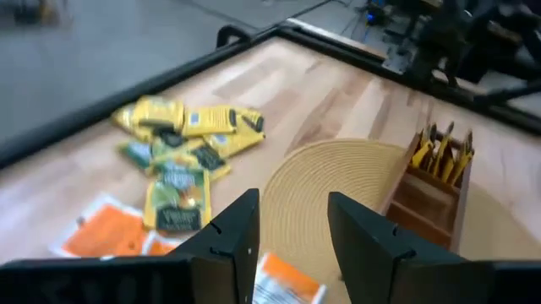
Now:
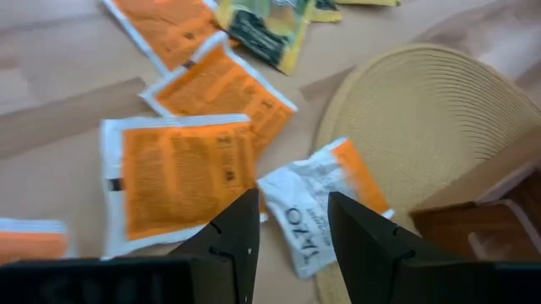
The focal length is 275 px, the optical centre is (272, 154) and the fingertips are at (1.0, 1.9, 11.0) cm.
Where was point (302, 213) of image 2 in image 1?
out of view
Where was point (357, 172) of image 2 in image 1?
[285, 274]
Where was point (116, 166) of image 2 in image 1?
out of view
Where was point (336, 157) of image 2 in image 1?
[266, 271]
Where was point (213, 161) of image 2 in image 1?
out of view
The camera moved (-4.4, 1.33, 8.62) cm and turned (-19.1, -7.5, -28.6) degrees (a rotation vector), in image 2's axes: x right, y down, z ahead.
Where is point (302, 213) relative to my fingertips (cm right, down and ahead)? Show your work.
Match in image 1: out of view, so can't triangulate
Depth ≈ 16.0 cm
Right of the camera = (x - centre x) * depth / focal length = (302 - 272) * 16.0 / 275 = 1.7 cm
Down from the camera = (y - centre y) * depth / focal length = (213 - 154) * 16.0 / 275 = 3.4 cm
From the fingertips = (right, down, depth) - fingertips = (1.7, 3.4, 16.0) - (1.0, 1.9, 11.0) = (0.7, 1.5, 5.0) cm
Between the fingers? no
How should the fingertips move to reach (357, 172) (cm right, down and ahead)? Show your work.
Match in image 1: (285, 274)
Lens distortion: small
Without the rotation = (285, 274) rotated by (19.1, 7.5, 28.6) degrees = (285, 180)
Parallax in x = 285 - 357 = -72 px
Pixels from centre = 285 - 272 = 13 px
Depth = (focal length * move right - pixels from centre * move ahead) / parallax = (275 * (-4.4) - 13 * 8.62) / (-72) = (-1210 - 112.06) / (-72) = -1322.06 / (-72) = 18.4 cm
Right of the camera = (x - centre x) * depth / focal length = (357 - 272) * 18.4 / 275 = 5.7 cm
Down from the camera = (y - centre y) * depth / focal length = (172 - 154) * 18.4 / 275 = 1.2 cm
From the fingertips = (right, down, depth) - fingertips = (5.7, 1.2, 18.4) - (1.0, 1.9, 11.0) = (4.7, -0.7, 7.4) cm
Between the fingers? no
